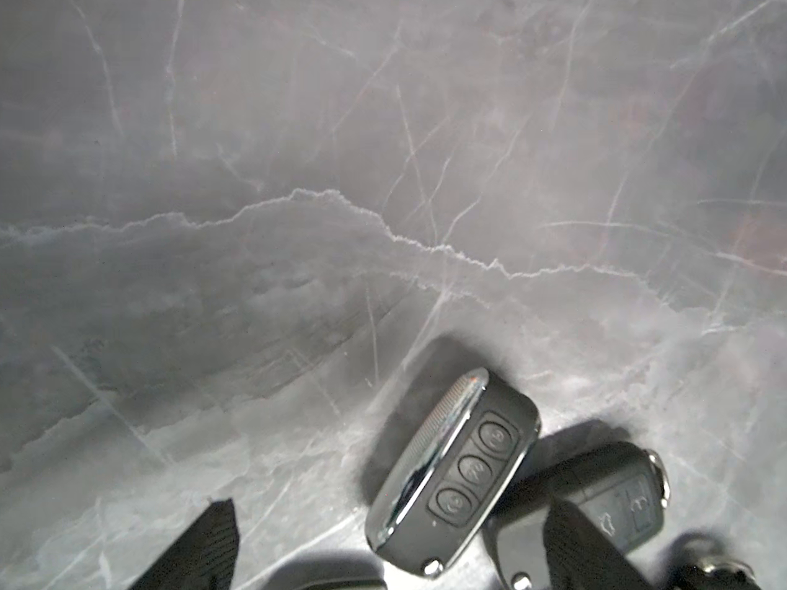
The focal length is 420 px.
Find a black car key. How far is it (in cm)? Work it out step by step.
Position in the image: (449, 476)
Edge pixels: (392, 562), (509, 387)
Span in pixels = √((509 − 392)² + (562 − 387)²) = 211 px
Real span ≈ 6.6 cm
Depth = focal length × real span / span in pixels = 420 × 6.6 / 211 = 13.1 cm
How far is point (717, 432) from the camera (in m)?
0.166
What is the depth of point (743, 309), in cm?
16.6
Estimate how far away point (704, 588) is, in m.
0.151
